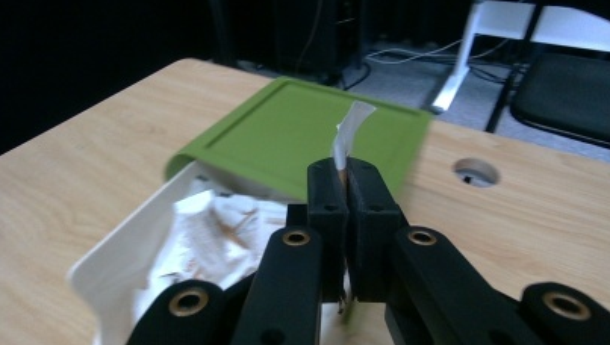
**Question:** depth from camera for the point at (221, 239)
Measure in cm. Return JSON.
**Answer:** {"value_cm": 21.5}

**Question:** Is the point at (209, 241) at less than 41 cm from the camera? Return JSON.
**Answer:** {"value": true}

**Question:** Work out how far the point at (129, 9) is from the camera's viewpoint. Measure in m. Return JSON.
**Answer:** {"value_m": 1.062}

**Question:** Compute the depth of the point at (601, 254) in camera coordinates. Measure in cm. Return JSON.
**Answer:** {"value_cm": 29.1}

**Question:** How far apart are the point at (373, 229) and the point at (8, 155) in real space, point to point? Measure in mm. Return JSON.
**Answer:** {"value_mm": 550}

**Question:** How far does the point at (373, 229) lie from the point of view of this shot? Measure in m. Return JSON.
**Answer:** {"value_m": 0.077}

